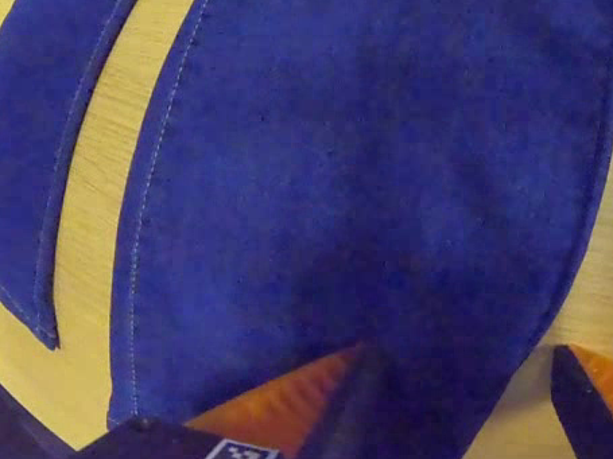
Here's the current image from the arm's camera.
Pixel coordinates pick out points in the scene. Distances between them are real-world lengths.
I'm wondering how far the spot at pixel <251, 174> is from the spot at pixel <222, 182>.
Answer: Around 1.4 centimetres.
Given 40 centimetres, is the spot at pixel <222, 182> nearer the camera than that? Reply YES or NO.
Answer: YES.
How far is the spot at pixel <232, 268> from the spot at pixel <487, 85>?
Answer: Around 12.8 centimetres.
